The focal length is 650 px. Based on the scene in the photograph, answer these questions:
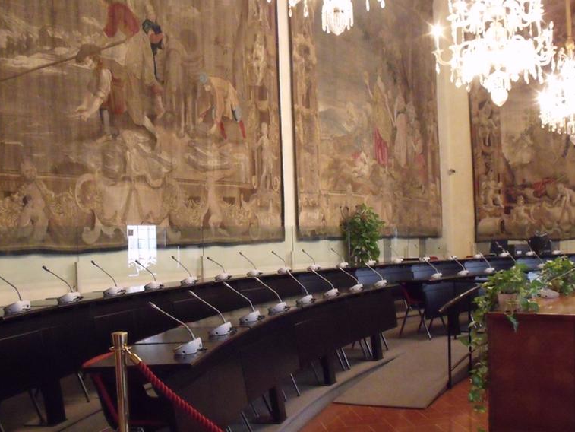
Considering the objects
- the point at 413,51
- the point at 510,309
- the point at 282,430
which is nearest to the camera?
the point at 510,309

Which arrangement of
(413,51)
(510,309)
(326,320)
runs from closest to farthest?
(510,309) < (326,320) < (413,51)

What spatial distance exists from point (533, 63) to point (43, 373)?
679cm

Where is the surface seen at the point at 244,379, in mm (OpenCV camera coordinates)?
(-325, 1253, 4994)

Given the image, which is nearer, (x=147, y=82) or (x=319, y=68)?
(x=147, y=82)

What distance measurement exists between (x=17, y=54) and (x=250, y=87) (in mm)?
4680

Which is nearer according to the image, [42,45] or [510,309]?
[510,309]

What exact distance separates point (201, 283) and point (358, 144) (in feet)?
24.2

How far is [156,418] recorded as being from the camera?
3.87 m

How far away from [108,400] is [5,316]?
1695 millimetres

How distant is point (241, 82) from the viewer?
11019mm

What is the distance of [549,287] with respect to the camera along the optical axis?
18.5ft

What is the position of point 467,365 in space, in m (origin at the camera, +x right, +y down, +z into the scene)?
(2.15, 1.78, 7.77)

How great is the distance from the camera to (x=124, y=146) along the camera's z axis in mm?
8509

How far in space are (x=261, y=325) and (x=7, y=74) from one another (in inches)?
160

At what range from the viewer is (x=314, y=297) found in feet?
23.9

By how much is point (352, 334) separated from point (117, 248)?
10.4 ft

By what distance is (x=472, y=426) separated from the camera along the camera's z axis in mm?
5681

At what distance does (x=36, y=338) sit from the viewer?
5.35 m

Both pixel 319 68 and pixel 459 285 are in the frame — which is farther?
pixel 319 68

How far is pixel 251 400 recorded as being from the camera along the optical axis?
16.5ft

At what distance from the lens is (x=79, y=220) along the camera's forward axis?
25.5 ft

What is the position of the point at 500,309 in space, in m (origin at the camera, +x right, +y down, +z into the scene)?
(1.49, 0.65, 4.56)
